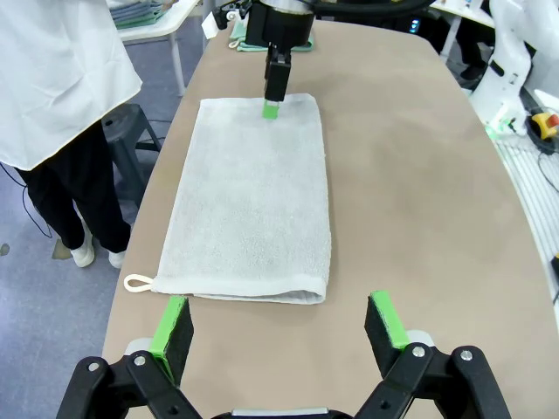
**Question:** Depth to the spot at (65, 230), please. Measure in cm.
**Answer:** ~102.5 cm.

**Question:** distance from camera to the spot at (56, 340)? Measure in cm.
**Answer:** ~106.5 cm.

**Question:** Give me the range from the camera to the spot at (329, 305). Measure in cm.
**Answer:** ~33.5 cm.

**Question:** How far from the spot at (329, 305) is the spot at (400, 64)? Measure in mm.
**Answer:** ~596 mm.

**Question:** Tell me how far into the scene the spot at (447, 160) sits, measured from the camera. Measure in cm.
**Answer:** ~47.2 cm.

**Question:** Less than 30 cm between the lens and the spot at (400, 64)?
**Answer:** No.

